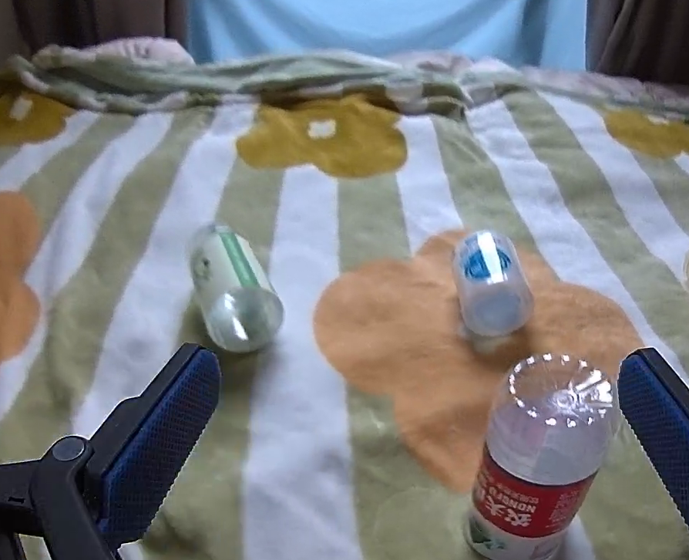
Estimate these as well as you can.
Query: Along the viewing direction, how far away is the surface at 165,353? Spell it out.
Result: Fourteen inches.
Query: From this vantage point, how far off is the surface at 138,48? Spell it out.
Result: Thirty-one inches.
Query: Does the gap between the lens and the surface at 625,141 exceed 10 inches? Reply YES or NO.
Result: YES.
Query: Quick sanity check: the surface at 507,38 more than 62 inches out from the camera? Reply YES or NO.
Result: NO.
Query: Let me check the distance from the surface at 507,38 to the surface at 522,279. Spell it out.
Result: Forty-one inches.
